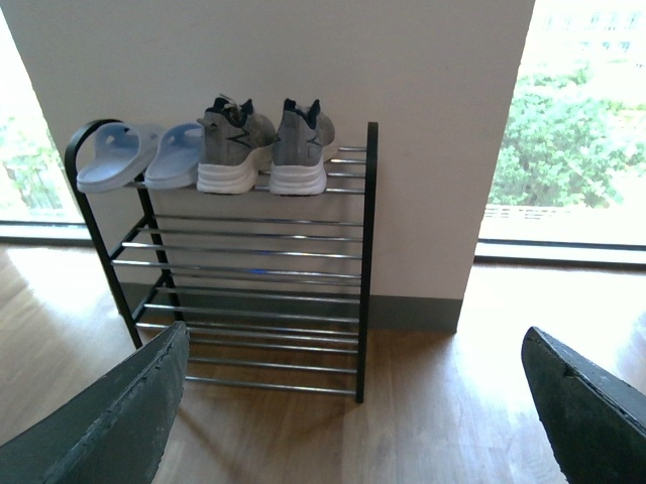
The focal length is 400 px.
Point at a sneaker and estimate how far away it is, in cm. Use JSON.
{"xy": [238, 135], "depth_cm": 58.3}
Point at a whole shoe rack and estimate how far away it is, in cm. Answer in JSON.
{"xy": [301, 355], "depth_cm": 96.0}
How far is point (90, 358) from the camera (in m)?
1.12
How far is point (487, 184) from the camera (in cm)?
71.8
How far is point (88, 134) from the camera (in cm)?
63.7
